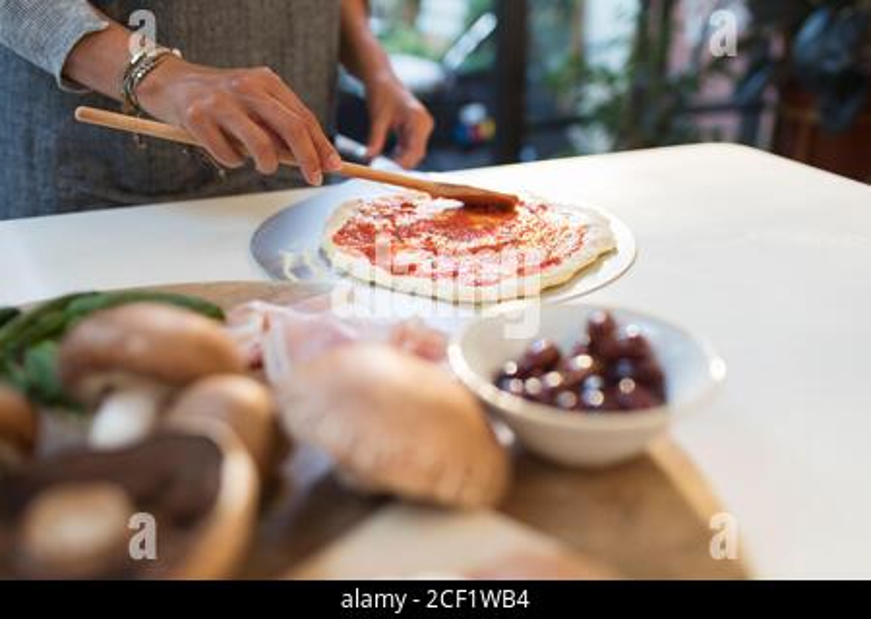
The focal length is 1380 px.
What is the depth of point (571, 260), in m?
0.945
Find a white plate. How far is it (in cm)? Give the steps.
Pixel: (306, 258)
Edges: (252, 242), (628, 269)
Apparent size = √((628 - 252)² + (269 - 242)²) = 377 px
Real size ≈ 26.5 cm
Depth = focal length · real size / apparent size = 1380 · 26.5 / 377 = 97.0 cm
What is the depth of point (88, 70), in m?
0.981
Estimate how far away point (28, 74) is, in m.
1.070
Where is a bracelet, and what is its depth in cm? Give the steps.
Pixel: (140, 74)
Edges: (122, 111), (159, 47)
Apparent size = √((159 - 122)² + (111 - 47)²) = 74 px
Real size ≈ 5.1 cm
Depth = focal length · real size / apparent size = 1380 · 5.1 / 74 = 95.1 cm
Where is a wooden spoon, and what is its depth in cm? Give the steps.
Pixel: (285, 157)
Edges: (76, 111), (513, 204)
Apparent size = √((513 - 76)² + (204 - 111)²) = 447 px
Real size ≈ 30.7 cm
Depth = focal length · real size / apparent size = 1380 · 30.7 / 447 = 94.8 cm
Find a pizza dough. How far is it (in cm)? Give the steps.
Pixel: (463, 244)
Edges: (324, 244), (610, 248)
Apparent size = √((610 - 324)² + (248 - 244)²) = 286 px
Real size ≈ 20.3 cm
Depth = focal length · real size / apparent size = 1380 · 20.3 / 286 = 98.0 cm
